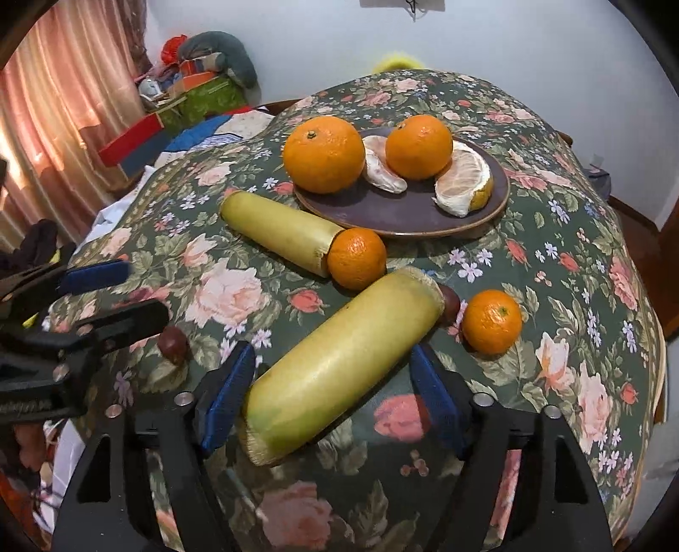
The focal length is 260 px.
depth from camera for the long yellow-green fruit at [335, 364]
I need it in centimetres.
It's 10.1 centimetres away.

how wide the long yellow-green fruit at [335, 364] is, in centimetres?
Best guess: 3.5 centimetres.

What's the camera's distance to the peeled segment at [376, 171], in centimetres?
20.2 centimetres, roughly.

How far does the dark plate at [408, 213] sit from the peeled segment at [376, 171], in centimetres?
They're about 4.7 centimetres apart.

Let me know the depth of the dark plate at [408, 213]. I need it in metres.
Maybe 0.189 metres.

